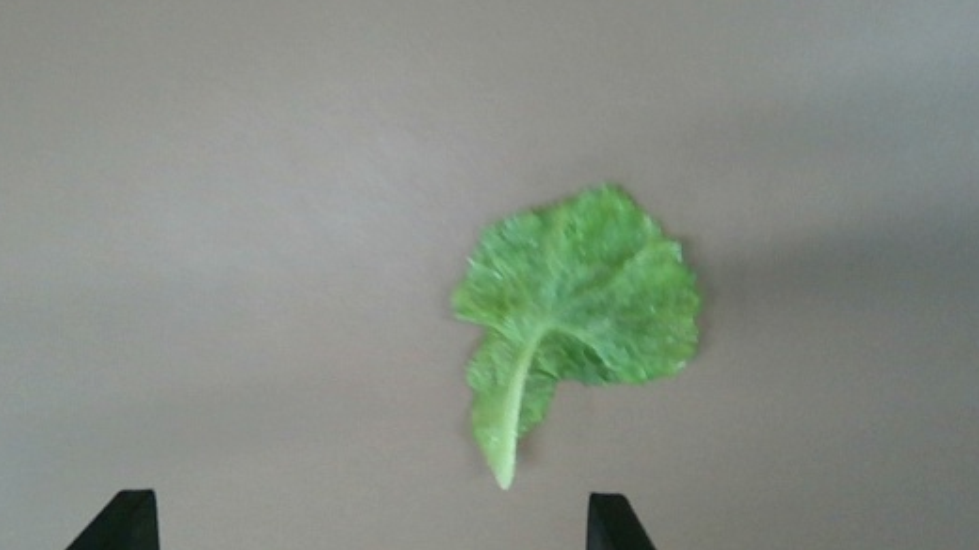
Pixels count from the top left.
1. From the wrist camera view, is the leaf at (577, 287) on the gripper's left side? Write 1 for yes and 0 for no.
0
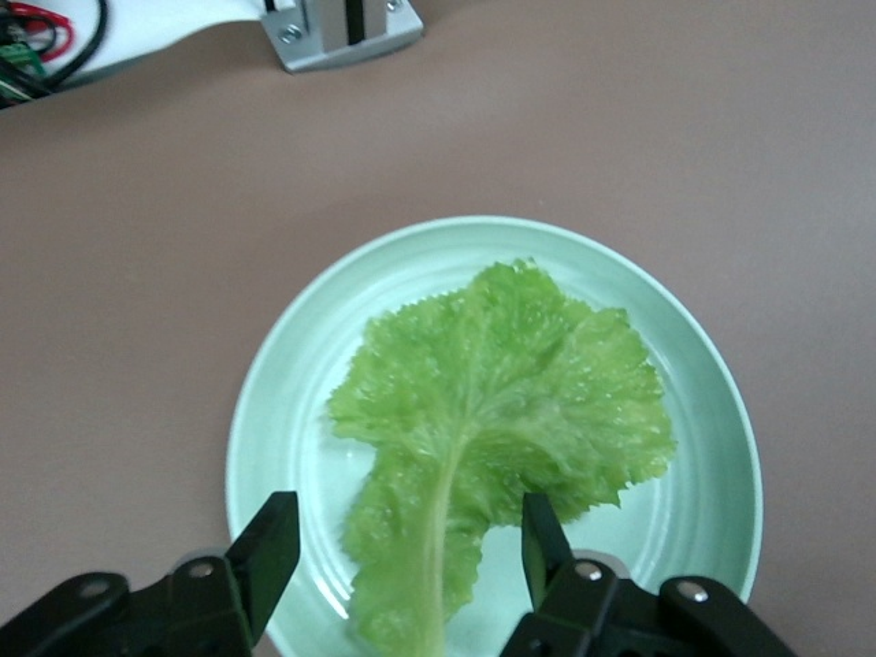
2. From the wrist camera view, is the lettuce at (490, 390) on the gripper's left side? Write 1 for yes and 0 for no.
0
